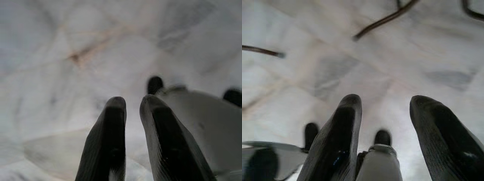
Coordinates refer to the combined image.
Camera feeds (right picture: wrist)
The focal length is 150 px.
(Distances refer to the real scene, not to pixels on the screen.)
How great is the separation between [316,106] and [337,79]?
0.520 feet

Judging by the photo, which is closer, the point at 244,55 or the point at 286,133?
the point at 286,133

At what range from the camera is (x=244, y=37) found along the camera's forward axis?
0.819 meters

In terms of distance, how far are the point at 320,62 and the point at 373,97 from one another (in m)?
0.320

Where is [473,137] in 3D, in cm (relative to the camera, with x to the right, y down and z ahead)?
(4.4, 1.9, 6.1)

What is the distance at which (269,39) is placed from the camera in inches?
31.72

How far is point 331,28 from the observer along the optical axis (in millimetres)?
792

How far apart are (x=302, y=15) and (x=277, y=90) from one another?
1.372ft

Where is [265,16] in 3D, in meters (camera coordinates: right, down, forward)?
(-0.540, -0.400, 0.828)

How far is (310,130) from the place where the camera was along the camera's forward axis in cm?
64.3

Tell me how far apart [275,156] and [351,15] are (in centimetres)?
72.7

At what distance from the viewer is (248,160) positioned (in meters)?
0.263

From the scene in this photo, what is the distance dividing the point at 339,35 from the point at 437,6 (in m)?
0.536

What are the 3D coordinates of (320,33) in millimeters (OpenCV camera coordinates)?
(-223, -290, 792)

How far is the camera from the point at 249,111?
744mm

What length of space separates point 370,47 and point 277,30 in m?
0.513

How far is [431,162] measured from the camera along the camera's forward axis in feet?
0.233

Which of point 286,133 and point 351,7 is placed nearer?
point 286,133

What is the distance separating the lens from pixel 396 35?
757mm

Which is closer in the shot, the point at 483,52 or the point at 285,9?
the point at 483,52

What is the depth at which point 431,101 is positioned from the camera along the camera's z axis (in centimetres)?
8.3
